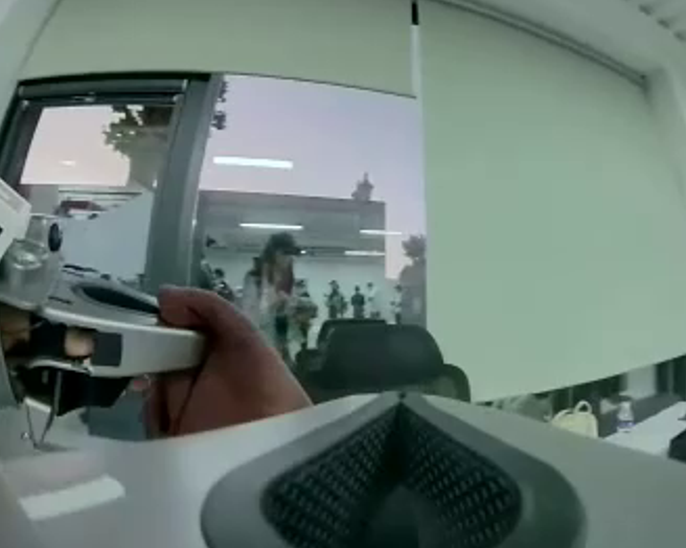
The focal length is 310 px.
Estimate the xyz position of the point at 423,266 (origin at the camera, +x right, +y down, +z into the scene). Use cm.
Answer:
(29.6, -2.5, 114.8)

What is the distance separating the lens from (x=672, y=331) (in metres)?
1.137

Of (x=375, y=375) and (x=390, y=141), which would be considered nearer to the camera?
(x=375, y=375)

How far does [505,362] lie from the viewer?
105.3 centimetres

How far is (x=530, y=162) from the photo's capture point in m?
1.161

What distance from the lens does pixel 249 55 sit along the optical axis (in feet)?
3.609

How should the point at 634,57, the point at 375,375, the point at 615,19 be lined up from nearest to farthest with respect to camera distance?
the point at 375,375
the point at 615,19
the point at 634,57

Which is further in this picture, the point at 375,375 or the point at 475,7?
the point at 475,7

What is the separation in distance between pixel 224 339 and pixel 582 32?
2.327 m

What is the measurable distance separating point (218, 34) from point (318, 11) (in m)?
0.445

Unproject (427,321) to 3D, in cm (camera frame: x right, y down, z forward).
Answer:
(28.4, 16.5, 105.5)

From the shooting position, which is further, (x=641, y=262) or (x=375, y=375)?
(x=641, y=262)

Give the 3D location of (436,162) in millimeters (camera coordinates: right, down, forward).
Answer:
(346, -428, 1118)

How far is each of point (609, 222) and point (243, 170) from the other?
5.436 ft

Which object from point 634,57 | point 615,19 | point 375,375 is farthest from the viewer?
point 634,57

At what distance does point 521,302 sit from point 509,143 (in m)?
0.691

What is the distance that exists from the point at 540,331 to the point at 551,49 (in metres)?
1.588

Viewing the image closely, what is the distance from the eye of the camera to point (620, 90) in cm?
130.8

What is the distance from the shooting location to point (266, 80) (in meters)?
1.159

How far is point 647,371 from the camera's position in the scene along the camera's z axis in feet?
4.664

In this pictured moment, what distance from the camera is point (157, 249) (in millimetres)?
1055

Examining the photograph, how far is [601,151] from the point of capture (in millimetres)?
1218

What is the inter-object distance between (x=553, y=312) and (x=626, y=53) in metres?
1.910
